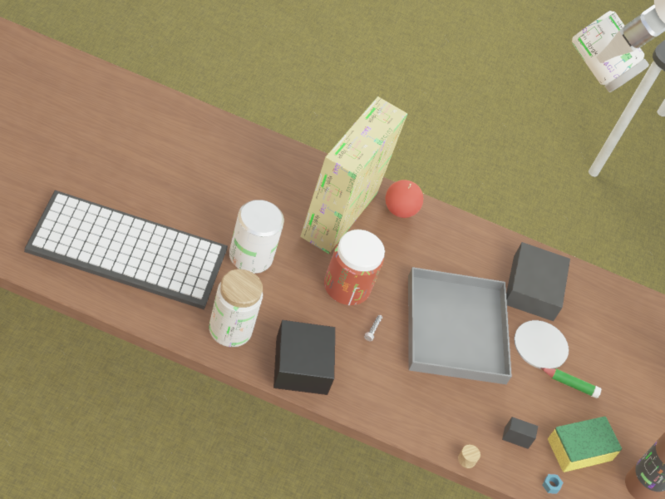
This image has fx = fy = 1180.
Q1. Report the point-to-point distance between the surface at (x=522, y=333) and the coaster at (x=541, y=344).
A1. Close to 0.04 meters.

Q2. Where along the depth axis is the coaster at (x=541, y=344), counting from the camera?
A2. It's 1.99 meters away.

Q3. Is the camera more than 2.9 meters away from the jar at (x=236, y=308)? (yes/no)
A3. no

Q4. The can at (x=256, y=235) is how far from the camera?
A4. 1.88 meters or so.

